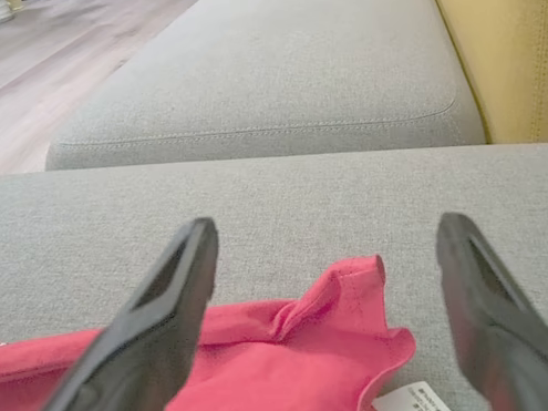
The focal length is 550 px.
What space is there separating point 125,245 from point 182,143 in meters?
0.296

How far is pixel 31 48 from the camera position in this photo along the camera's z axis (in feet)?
8.832

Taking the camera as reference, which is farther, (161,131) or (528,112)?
(161,131)

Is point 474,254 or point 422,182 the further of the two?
point 422,182

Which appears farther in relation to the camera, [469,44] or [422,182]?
[469,44]

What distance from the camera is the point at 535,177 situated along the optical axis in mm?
386

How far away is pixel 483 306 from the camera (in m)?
0.082

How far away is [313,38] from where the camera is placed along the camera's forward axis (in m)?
0.801

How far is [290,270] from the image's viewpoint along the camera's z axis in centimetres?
33.0

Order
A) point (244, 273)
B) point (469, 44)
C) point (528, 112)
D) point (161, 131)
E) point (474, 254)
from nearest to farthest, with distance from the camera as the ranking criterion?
point (474, 254), point (244, 273), point (528, 112), point (161, 131), point (469, 44)

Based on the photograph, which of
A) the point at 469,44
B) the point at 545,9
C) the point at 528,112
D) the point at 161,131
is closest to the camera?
the point at 545,9

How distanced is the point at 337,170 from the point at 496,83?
28.8 cm

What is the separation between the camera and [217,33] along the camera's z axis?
0.893 metres

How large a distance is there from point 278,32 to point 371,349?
68.5cm

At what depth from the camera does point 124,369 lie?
0.079m

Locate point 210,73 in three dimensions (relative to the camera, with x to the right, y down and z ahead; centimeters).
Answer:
(-8.4, -17.8, 74.1)

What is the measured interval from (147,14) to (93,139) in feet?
8.198

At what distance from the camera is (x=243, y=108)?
66.7 centimetres

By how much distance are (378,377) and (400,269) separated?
106mm

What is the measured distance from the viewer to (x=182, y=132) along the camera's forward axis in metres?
0.667

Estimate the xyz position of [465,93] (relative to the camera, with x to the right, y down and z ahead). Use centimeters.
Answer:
(24.0, -14.0, 66.2)

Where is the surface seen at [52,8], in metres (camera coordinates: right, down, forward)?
(-1.412, -1.264, 3.562)

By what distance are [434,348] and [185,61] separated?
641 mm
